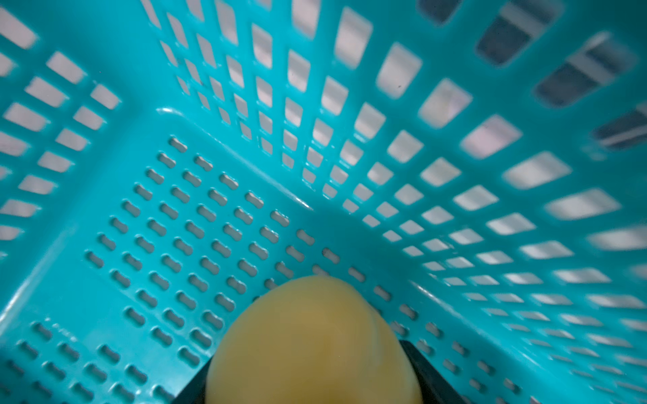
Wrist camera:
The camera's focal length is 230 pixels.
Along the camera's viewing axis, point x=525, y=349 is 10.5 cm out.
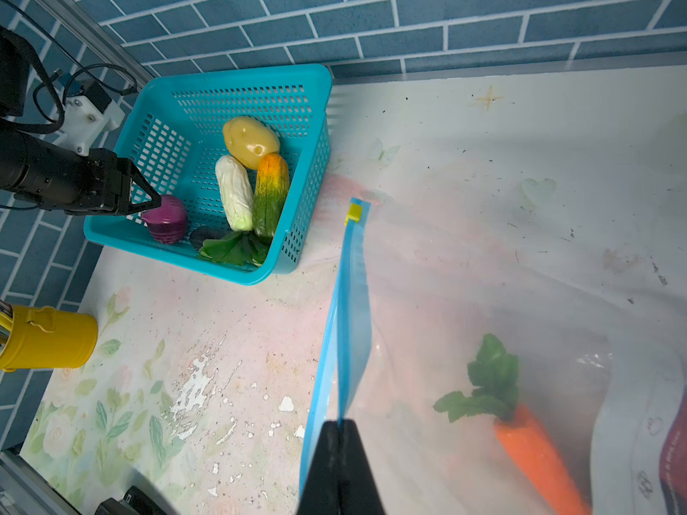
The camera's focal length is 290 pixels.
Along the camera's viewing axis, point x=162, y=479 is 38.3 cm out.
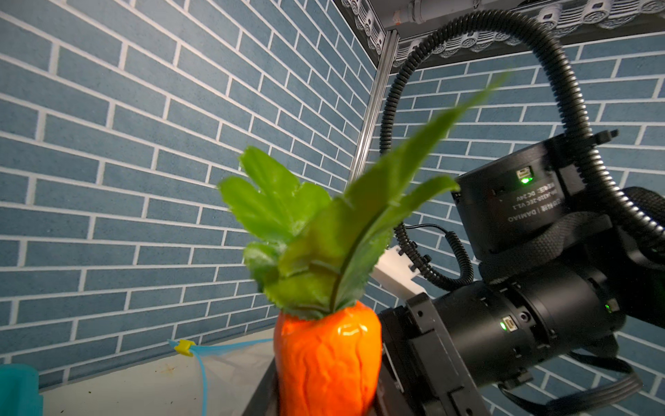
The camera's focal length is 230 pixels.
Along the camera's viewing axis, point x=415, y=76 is 74.3 cm out.
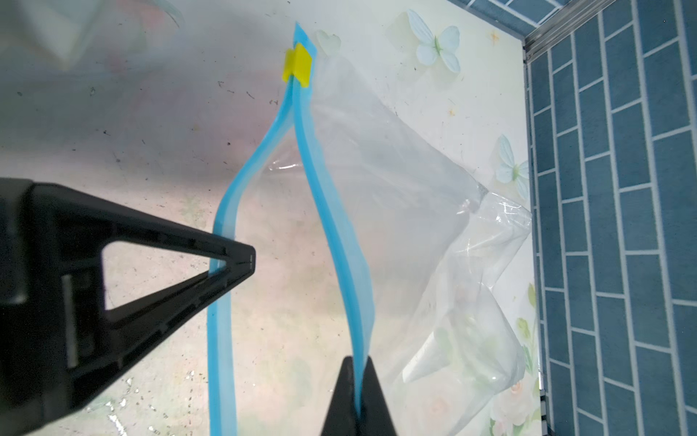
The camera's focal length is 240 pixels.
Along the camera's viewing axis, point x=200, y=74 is 26.2 cm out.
